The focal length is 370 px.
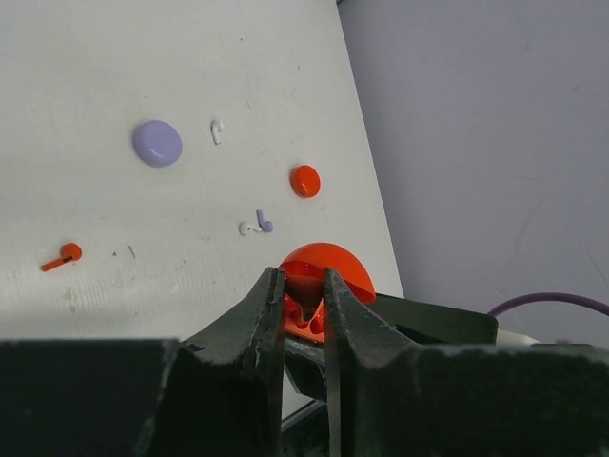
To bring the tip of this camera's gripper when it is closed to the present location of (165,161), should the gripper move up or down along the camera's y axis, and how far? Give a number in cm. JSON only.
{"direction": "up", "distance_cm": 9.4}

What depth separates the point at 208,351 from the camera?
7.0 centimetres

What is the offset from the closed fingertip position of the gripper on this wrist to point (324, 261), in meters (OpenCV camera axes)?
(0.008, -0.006, 0.005)

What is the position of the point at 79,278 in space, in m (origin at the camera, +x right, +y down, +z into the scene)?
(-0.202, 0.041, 0.331)

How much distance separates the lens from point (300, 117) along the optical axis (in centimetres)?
59.3

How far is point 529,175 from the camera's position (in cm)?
58.6

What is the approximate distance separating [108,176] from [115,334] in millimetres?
152

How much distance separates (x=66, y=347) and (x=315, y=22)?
755 millimetres

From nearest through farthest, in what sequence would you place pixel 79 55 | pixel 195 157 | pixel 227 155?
pixel 79 55, pixel 195 157, pixel 227 155

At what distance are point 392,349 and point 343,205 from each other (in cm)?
56.6

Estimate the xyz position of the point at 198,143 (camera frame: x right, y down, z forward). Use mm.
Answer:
(-128, -107, 447)

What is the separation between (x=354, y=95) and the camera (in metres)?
0.72

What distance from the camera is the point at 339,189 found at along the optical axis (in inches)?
24.85

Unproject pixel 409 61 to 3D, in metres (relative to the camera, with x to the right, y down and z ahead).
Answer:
(0.197, -0.322, 0.698)

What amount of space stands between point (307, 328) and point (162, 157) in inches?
11.90

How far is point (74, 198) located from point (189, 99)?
0.18m

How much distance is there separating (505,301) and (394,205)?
26.3cm

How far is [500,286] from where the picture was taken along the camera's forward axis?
0.63m

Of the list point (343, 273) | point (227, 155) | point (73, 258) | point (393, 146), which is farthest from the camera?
point (393, 146)

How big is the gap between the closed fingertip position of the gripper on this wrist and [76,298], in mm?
271

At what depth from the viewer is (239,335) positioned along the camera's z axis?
8.1 centimetres

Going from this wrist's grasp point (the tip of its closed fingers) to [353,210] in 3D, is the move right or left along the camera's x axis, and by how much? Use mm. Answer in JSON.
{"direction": "right", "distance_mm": 84}

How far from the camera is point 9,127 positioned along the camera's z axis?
315mm

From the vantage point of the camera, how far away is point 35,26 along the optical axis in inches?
13.55

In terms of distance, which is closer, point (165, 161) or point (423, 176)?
point (165, 161)

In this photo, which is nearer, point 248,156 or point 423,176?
point 248,156
